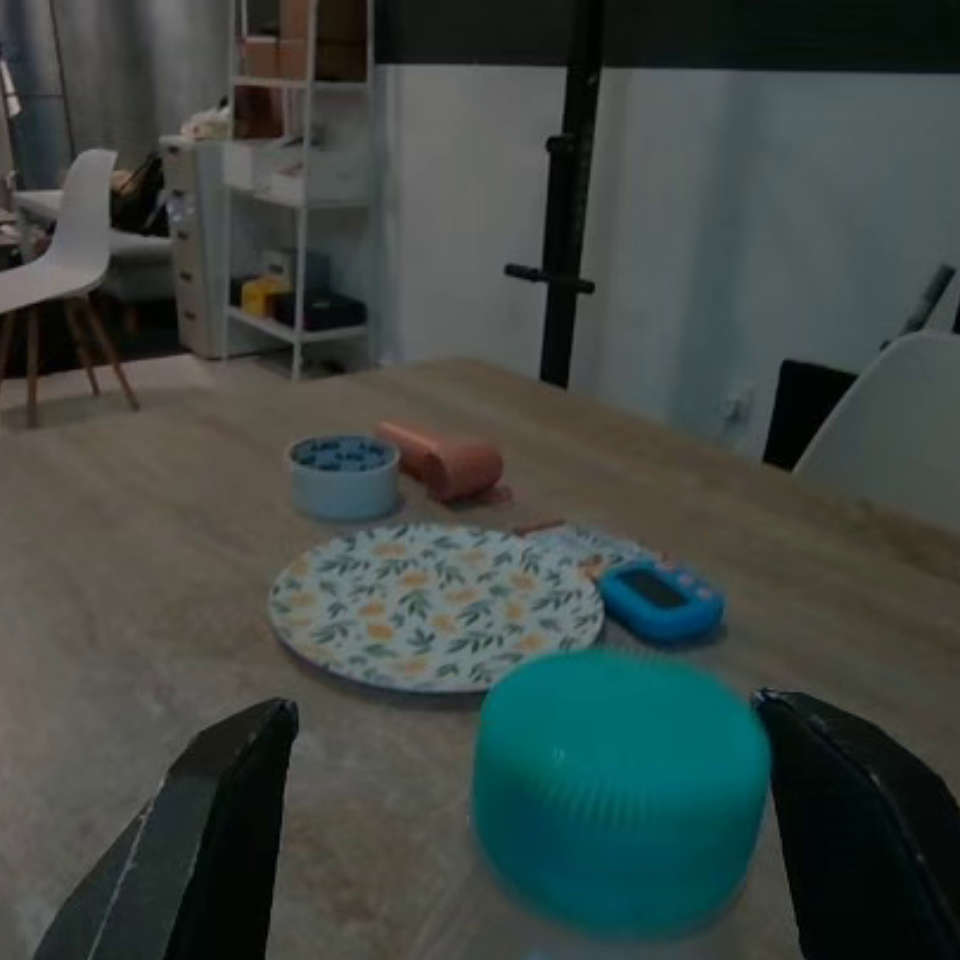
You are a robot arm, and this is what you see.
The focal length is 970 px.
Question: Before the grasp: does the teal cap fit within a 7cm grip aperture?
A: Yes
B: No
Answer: A

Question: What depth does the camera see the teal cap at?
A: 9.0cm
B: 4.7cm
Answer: A

